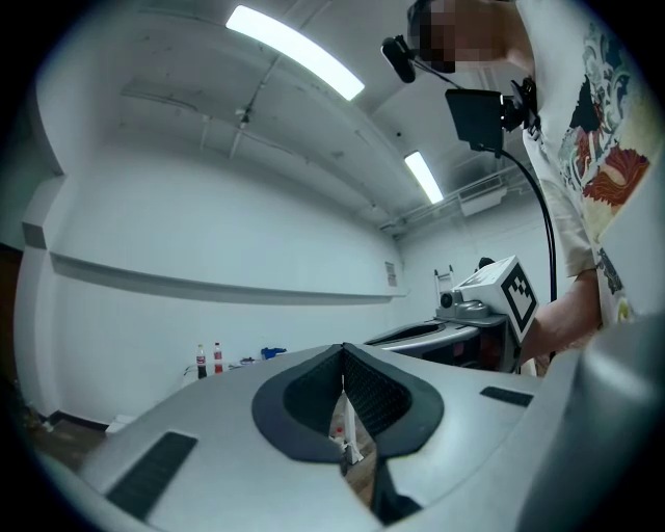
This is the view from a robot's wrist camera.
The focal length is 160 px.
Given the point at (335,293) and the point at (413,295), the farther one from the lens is the point at (413,295).
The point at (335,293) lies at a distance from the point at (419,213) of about 2.61 m.
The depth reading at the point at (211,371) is 0.91 m.
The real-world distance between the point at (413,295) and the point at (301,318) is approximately 2.84 m.
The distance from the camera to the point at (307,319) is 1.93 m.
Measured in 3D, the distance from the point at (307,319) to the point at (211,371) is 1.20 m.
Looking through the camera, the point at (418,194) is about 2.83 m away.
